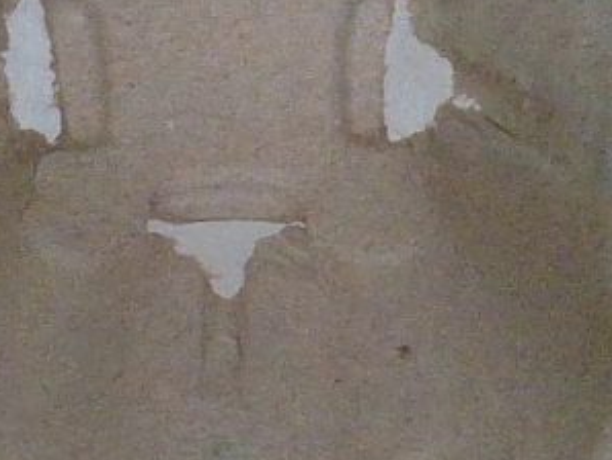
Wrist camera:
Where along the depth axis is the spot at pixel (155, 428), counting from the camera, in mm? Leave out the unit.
93
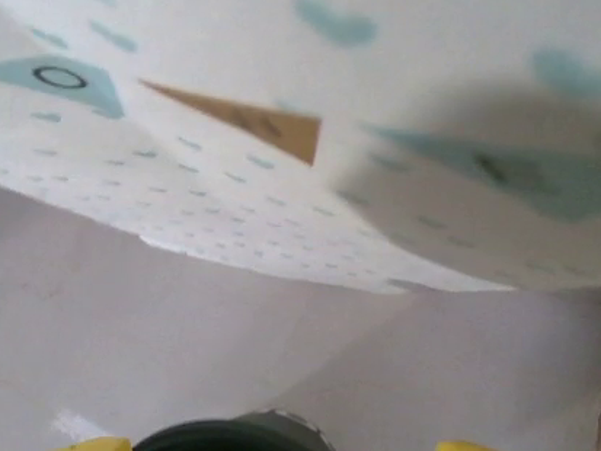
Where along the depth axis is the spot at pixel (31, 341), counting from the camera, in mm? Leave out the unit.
282
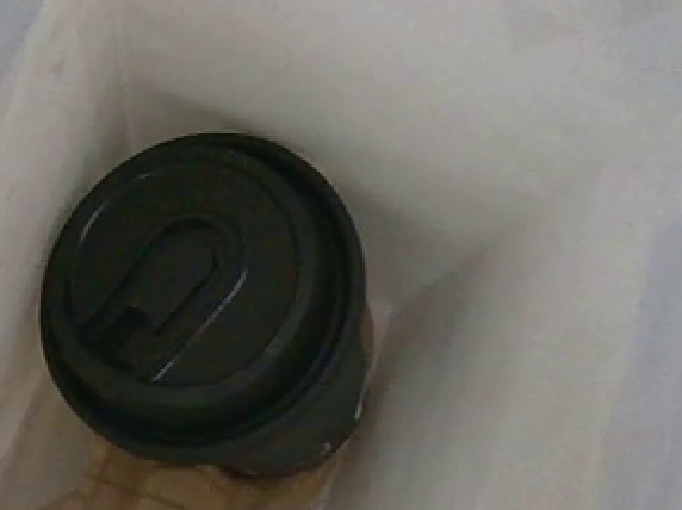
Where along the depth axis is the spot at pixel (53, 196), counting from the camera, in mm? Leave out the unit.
222
